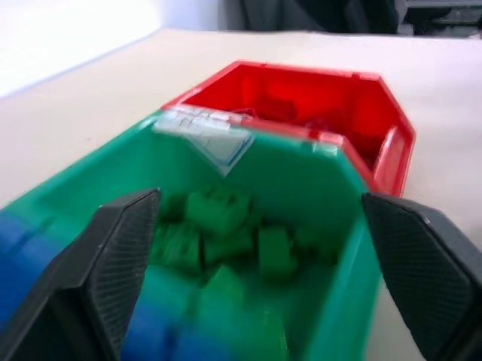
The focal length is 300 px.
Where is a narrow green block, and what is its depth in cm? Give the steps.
Location: (220, 248)
Edge pixels: (204, 252), (251, 239)
Apparent span = sqrt((251 - 204)**2 + (252 - 239)**2) = 49 px
True span ~ 3.2 cm
Distance = focal length * true span / apparent span = 300 * 3.2 / 49 = 19.6 cm
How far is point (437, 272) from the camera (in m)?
0.064
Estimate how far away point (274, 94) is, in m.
0.298
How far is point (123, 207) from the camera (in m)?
0.076
